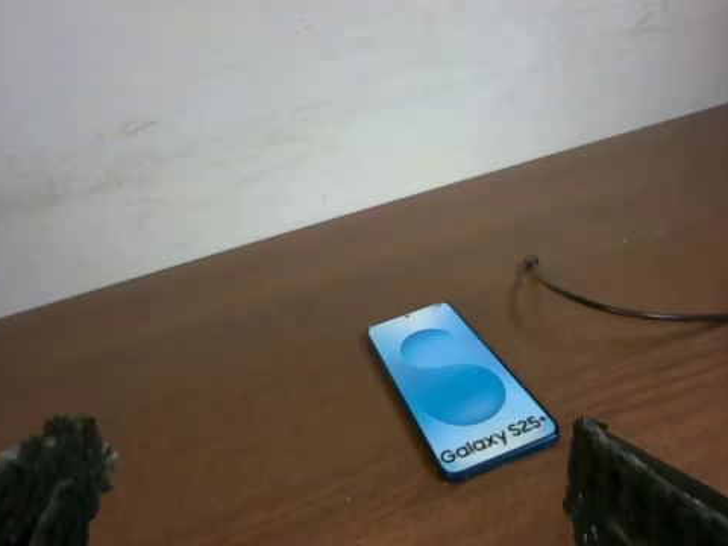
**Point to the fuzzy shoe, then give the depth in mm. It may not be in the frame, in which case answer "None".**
None

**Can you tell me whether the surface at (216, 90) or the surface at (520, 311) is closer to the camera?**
The surface at (520, 311).

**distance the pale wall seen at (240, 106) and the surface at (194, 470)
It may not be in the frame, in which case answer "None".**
390 millimeters.

